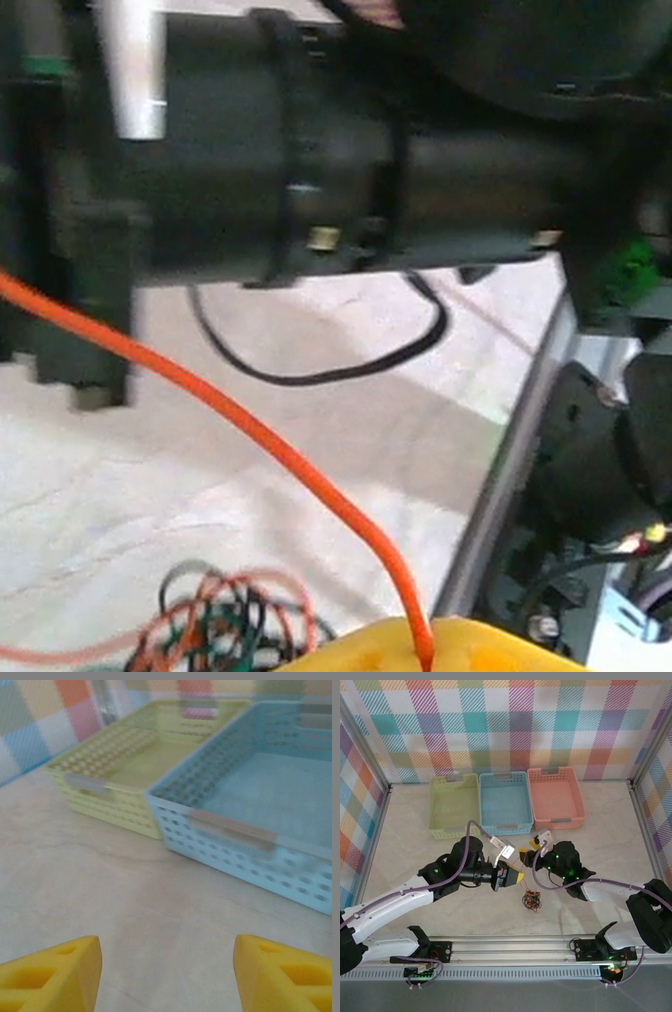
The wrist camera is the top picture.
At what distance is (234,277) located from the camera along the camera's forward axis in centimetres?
17.6

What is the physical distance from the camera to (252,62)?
0.524 ft

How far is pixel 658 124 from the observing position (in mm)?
171

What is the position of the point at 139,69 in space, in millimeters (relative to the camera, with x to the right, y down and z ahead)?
(-31, -42, 133)

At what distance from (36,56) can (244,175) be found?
4.0 centimetres

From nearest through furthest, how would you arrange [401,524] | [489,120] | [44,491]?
[489,120] < [44,491] < [401,524]

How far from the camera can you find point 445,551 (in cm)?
39.7

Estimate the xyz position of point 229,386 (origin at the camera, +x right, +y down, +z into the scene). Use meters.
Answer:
(-0.048, 0.023, 0.379)

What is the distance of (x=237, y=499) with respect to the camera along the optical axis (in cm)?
35.3

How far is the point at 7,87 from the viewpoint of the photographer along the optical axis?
5.15 inches

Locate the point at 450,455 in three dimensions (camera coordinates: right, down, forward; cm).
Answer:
(6.2, 6.4, 43.1)

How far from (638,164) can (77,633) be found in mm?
244

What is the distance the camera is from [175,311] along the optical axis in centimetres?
38.5

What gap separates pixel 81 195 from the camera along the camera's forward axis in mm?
124

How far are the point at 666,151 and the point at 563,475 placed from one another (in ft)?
0.92

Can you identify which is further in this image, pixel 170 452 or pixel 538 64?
pixel 170 452

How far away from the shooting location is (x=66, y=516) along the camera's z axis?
1.026 feet

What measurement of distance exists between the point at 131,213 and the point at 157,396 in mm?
242

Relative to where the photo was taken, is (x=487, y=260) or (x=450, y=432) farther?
(x=450, y=432)

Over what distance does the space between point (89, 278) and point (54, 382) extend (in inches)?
1.08

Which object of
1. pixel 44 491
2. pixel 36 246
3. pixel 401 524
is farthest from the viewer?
pixel 401 524

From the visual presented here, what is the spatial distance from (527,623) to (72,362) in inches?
12.23

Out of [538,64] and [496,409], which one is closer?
[538,64]
